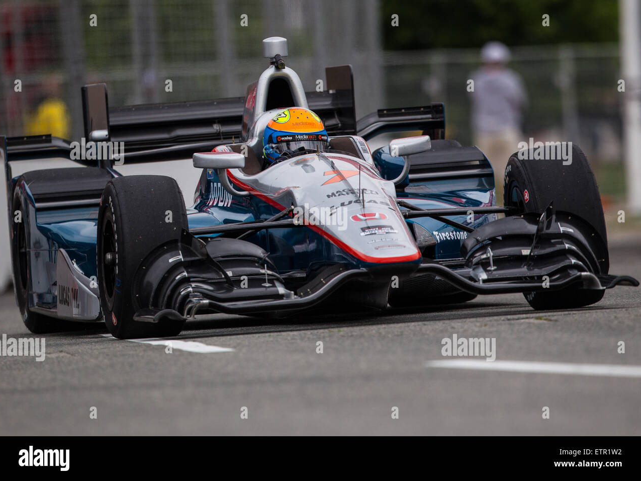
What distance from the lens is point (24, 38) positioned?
1452cm

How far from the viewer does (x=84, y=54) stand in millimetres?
14679

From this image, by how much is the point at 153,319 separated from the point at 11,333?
305cm

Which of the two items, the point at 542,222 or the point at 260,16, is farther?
the point at 260,16

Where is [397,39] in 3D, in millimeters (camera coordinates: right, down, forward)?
(2447, -6349, 38501)

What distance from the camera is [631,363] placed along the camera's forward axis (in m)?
5.09

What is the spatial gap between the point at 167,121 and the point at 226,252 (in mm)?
3030

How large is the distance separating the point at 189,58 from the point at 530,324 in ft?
32.7

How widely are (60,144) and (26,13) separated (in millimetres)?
5764

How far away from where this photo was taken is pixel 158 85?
49.4 feet

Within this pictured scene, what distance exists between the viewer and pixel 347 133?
989 centimetres

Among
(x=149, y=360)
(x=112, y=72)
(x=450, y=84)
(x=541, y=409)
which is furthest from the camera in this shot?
(x=450, y=84)

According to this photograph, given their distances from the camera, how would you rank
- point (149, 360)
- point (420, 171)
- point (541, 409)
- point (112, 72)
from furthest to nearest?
point (112, 72) > point (420, 171) > point (149, 360) > point (541, 409)

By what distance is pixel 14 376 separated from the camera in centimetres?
598

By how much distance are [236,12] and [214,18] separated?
0.52 m

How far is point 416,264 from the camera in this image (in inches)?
265

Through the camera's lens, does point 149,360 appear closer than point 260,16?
Yes

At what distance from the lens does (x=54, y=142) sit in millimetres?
9359

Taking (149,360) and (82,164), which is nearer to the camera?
(149,360)

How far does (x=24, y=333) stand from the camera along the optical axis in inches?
360

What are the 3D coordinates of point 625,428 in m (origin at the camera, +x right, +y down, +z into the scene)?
(0.99, 0.61, 3.96)

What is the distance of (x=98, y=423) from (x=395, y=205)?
3.16m

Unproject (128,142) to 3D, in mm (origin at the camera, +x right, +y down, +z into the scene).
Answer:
(-1522, -781, 9679)
